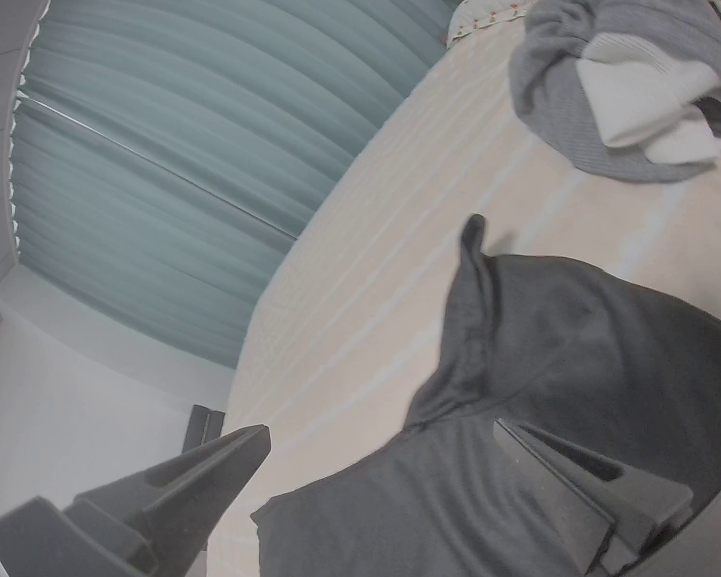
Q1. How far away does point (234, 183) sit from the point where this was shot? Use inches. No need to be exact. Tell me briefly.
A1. Seen from the camera, point (234, 183) lies at a depth of 50in.

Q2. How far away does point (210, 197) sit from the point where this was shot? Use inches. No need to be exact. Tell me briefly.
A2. Seen from the camera, point (210, 197) lies at a depth of 50in.

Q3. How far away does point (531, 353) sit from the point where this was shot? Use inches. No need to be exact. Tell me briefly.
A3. Seen from the camera, point (531, 353) lies at a depth of 5in.

